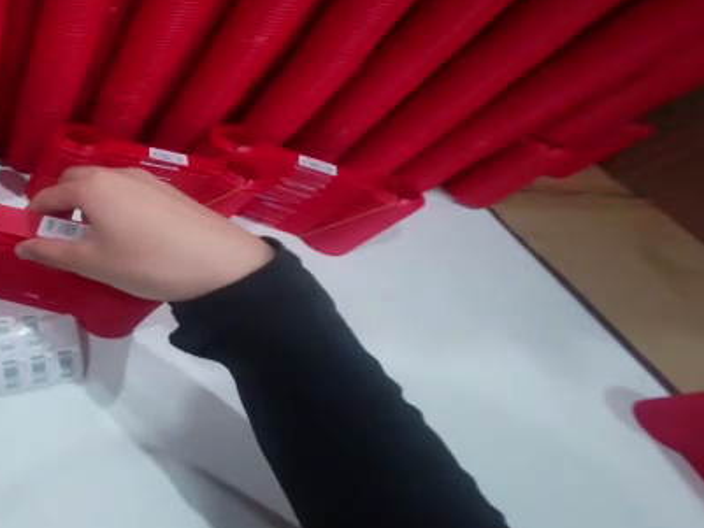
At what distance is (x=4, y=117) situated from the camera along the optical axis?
0.34 metres

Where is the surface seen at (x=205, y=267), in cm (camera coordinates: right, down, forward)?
(-4.5, 0.5, 22.1)

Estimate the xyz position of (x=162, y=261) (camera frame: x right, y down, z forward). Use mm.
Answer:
(-61, 4, 220)

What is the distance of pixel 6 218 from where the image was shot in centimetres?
24.9

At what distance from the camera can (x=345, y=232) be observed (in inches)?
18.78

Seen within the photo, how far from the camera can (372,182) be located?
44.0 centimetres

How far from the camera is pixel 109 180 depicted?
8.98 inches

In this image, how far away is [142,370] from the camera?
34.8 centimetres

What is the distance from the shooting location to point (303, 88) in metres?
0.41

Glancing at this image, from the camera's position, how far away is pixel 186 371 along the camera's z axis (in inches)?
14.31

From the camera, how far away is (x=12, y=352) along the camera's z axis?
0.28 meters
